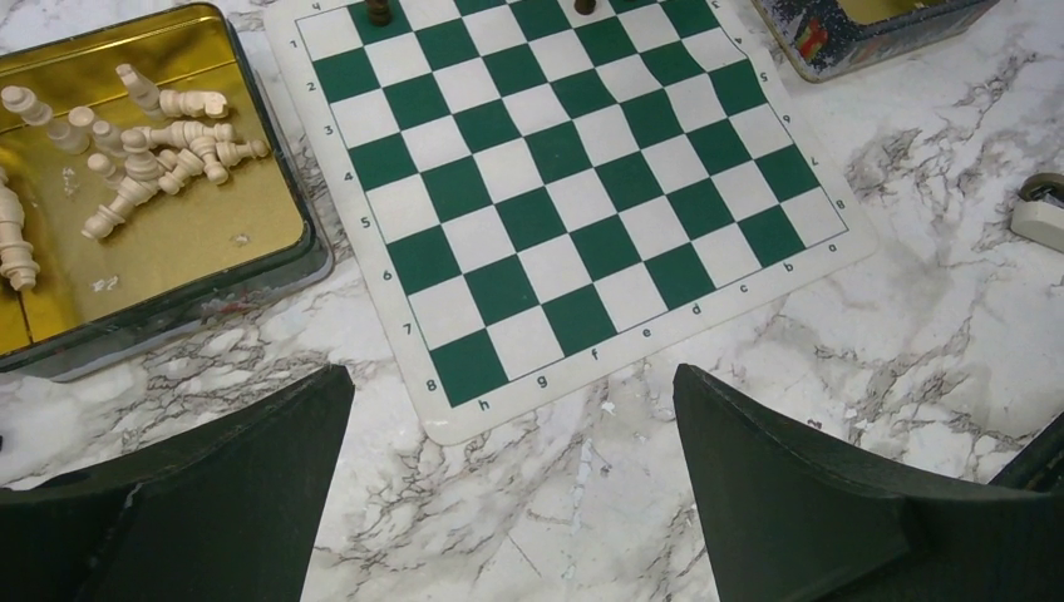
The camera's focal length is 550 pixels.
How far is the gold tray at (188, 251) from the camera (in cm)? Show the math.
Actual size ~ 18.1 cm
Edges: (58, 40), (175, 335)
Size in pixels = sqrt((175 - 58)**2 + (335 - 40)**2) = 317 px
Depth = focal length * actual size / size in pixels = 550 * 18.1 / 317 = 31.4 cm
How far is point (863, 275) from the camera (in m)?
0.372
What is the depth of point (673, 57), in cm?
40.4
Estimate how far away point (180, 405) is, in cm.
30.6
